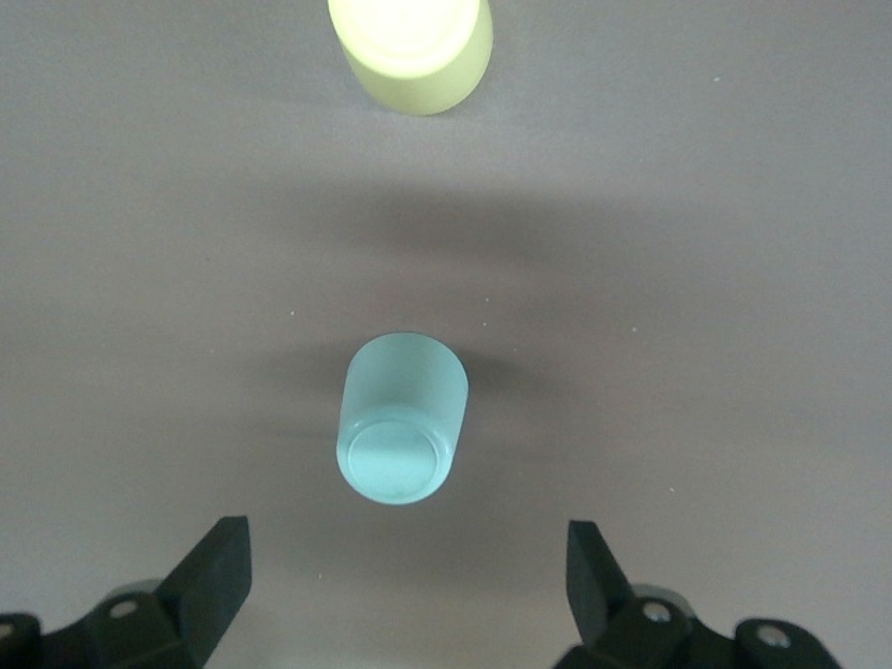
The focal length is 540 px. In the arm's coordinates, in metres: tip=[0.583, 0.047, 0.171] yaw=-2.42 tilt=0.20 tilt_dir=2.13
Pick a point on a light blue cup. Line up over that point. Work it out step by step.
Light blue cup: at (404, 403)
Where the gripper would land: (435, 366)
Error right in the picture ≈ -0.013 m
Error up in the picture ≈ -0.002 m
Picture right, in the arm's axes = (cos(yaw), sin(yaw)) = (cos(-2.42), sin(-2.42)) = (-0.751, -0.661)
Picture up, in the arm's axes = (-sin(yaw), cos(yaw)) = (0.661, -0.751)
Move = error right × picture right + error up × picture up = -0.013 × (-0.751, -0.661) + (-0.002) × (0.661, -0.751) = (0.008, 0.010) m
Target = tip + move = (0.583, 0.047) + (0.008, 0.010) = (0.591, 0.057) m
Length of the move = √(0.008² + 0.010²) = 0.013 m
Lined up already (within 0.02 m)? 0.013 < 0.02, so yes
